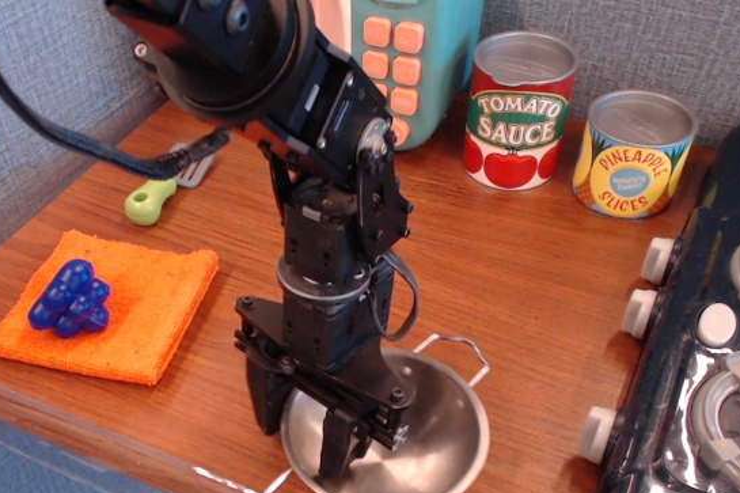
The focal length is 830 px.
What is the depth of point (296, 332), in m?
0.363
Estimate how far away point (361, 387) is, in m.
0.357
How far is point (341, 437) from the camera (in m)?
0.371
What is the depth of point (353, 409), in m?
0.367
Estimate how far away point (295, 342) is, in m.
0.367
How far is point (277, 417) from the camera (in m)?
0.421
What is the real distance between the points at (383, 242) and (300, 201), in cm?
3.9
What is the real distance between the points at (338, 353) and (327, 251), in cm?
5.6
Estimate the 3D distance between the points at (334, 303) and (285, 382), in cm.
8.9
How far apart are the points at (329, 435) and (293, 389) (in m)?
0.050
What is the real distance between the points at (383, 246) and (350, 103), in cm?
7.6
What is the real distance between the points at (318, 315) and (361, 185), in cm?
6.8
